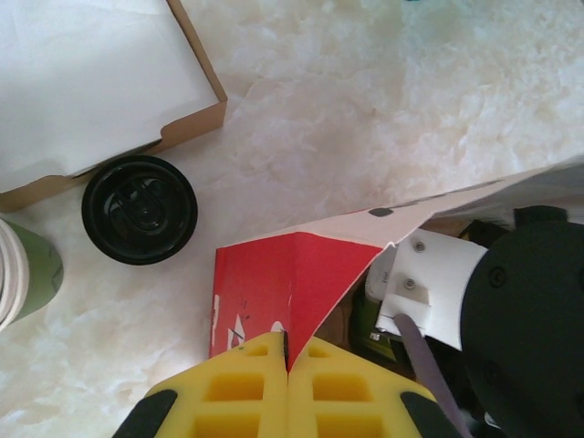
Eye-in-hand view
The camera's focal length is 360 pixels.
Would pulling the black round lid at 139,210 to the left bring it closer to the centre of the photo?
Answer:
no
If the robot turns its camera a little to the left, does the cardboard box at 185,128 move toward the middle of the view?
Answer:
yes
